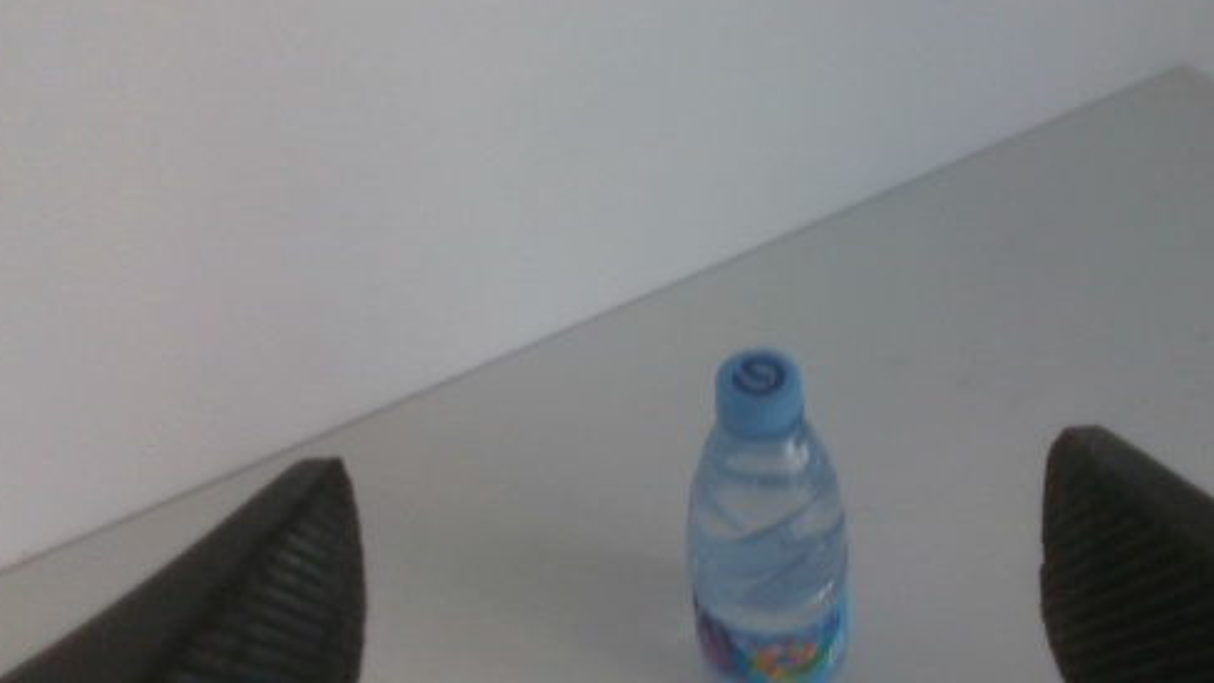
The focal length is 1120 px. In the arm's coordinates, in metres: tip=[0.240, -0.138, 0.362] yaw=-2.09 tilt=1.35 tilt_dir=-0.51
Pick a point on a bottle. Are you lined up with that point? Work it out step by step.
Bottle: at (765, 520)
Going straight down, the gripper lands: below the picture
Offset right in the picture ~ 0.014 m
Offset up in the picture ~ 0.207 m
Picture right, in the arm's axes = (cos(yaw), sin(yaw)) = (cos(-2.09), sin(-2.09)) = (-0.496, -0.868)
Picture up, in the arm's axes = (-sin(yaw), cos(yaw)) = (0.868, -0.496)
Move = offset right * picture right + offset up * picture up = 0.014 * (-0.496, -0.868) + 0.207 * (0.868, -0.496) = (0.173, -0.115) m
Target = tip + move = (0.240, -0.138) + (0.173, -0.115) = (0.413, -0.253) m
Distance to move = sqrt(0.173**2 + (-0.115)**2) = 0.208 m
Lined up (within 0.02 m)? 0.208 >= 0.02, so no
